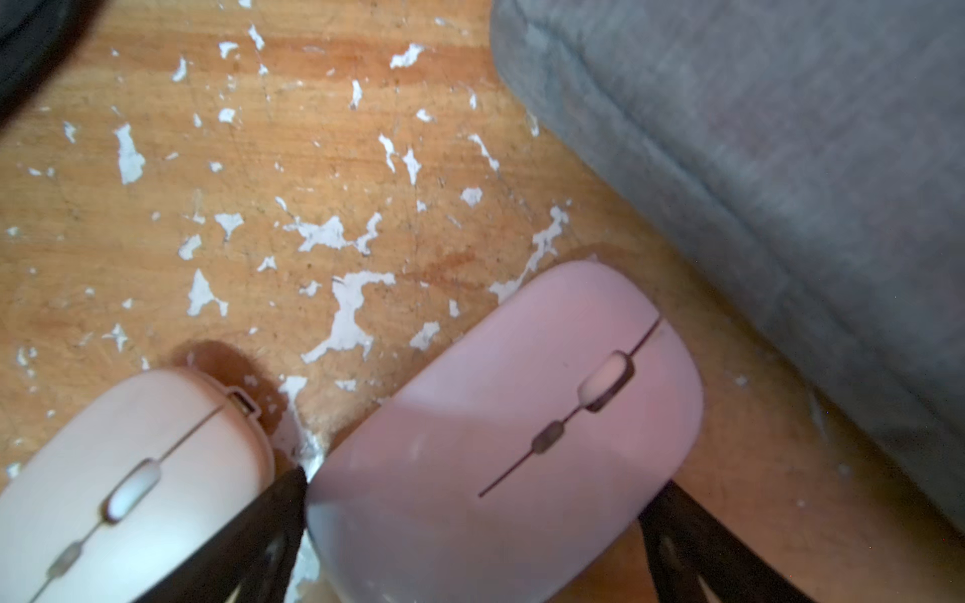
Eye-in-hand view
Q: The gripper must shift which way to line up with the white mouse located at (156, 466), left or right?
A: left
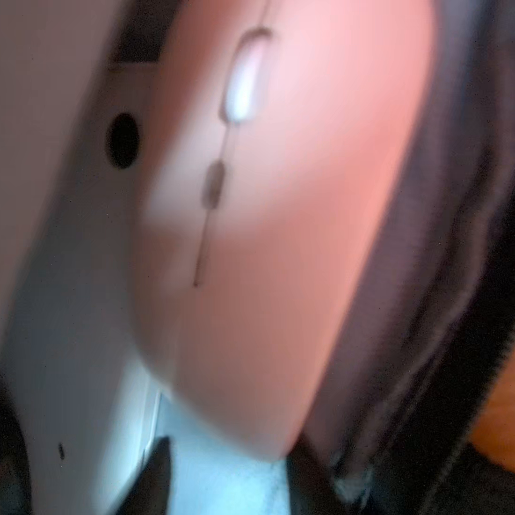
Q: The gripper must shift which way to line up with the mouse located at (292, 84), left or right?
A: right
